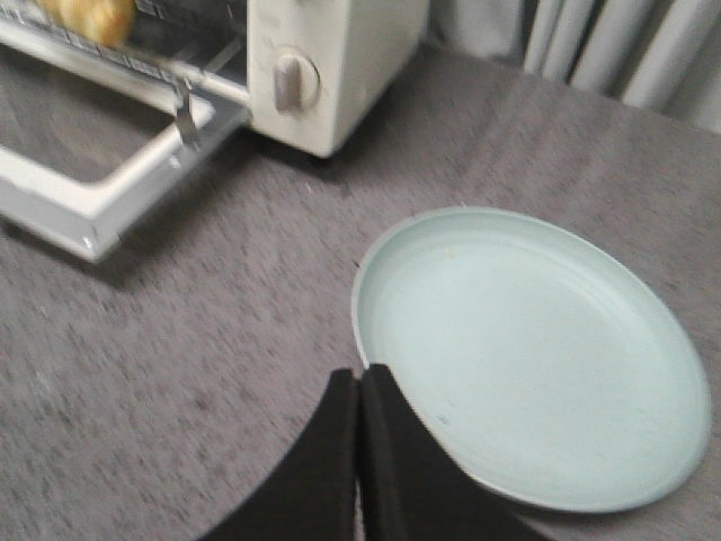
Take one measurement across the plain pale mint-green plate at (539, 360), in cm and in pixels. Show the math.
Physical size ≈ 20.5 cm
Edges: (408, 220), (663, 494)
Size in pixels = √((663 - 408)² + (494 - 220)²) = 374 px
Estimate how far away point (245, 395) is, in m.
0.292
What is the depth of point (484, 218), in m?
0.391
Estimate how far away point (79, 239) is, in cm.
30.5
